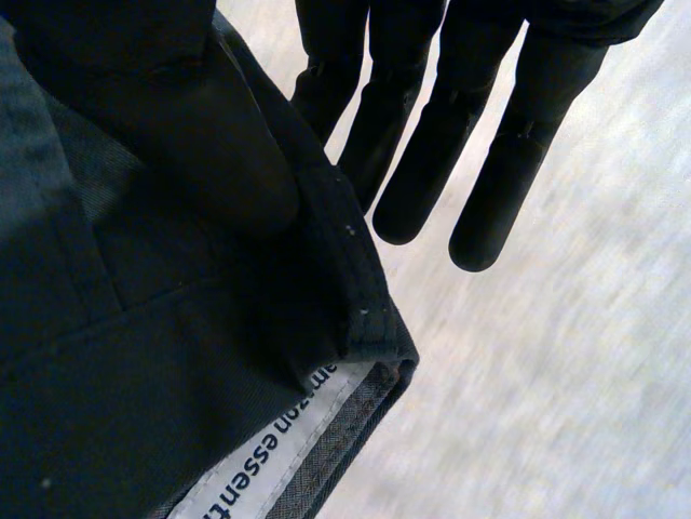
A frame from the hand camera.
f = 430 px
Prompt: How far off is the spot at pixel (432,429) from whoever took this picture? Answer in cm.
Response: about 54.3 cm

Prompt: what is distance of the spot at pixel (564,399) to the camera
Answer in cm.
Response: about 54.0 cm

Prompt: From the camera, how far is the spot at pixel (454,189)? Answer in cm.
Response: about 57.8 cm

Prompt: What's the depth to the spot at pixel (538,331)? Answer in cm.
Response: about 55.1 cm

